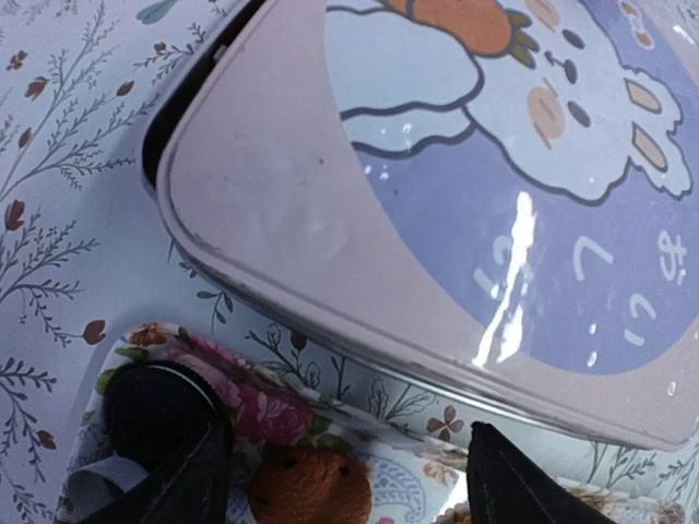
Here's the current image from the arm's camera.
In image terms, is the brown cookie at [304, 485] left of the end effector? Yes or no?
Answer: Yes
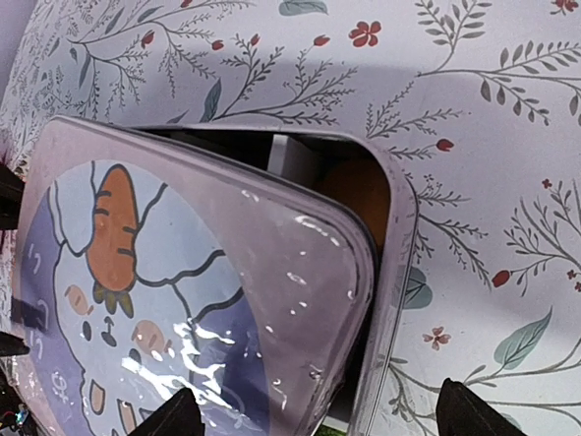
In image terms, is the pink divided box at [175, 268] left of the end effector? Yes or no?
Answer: Yes
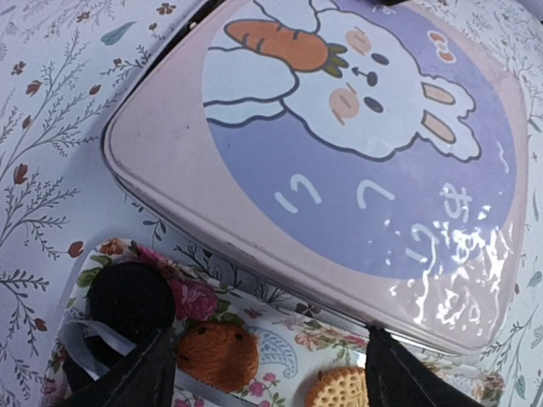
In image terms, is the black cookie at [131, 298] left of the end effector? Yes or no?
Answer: Yes
